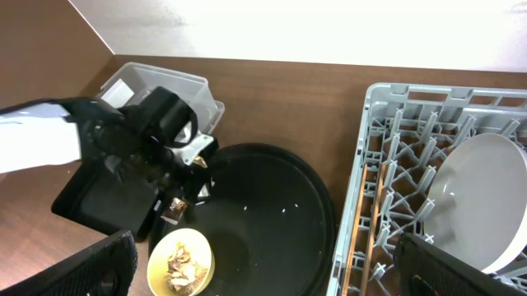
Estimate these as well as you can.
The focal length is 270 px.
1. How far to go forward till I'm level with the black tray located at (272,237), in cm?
31
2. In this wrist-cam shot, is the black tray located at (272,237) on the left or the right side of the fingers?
right
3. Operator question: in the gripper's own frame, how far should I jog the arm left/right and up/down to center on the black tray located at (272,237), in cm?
right by 2, down by 28
